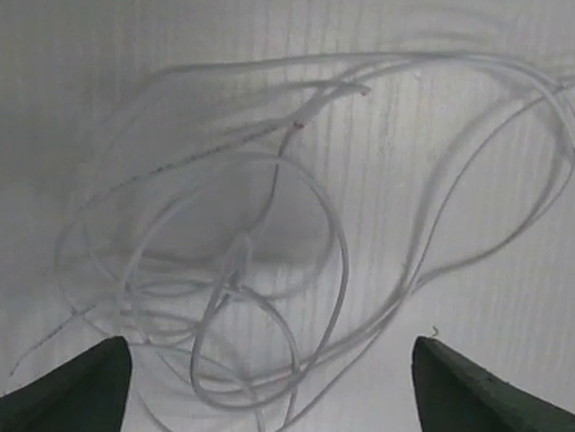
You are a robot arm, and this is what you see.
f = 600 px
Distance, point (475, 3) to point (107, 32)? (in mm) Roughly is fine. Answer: 102 mm
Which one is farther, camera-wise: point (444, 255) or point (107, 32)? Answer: point (444, 255)
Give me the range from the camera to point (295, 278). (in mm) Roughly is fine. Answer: 188 mm
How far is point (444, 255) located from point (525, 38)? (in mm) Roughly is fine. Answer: 68 mm
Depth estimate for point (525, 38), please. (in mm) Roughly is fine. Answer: 182 mm
